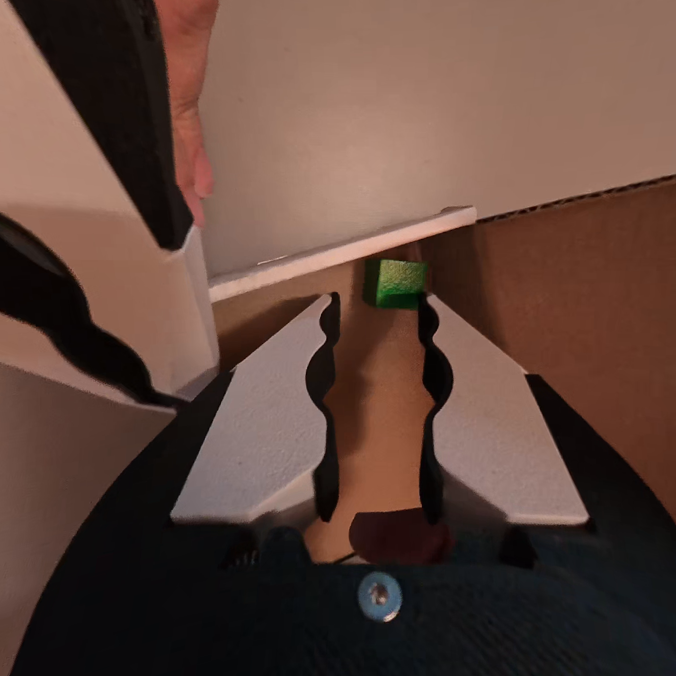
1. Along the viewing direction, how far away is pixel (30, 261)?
About 3.7 inches.
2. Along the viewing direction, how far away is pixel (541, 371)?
About 4.8 inches.
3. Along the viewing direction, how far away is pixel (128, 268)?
About 3.1 inches.
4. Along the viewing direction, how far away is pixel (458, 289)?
About 5.6 inches.
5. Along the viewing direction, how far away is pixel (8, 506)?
About 6.3 inches.
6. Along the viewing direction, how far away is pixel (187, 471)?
About 2.9 inches.
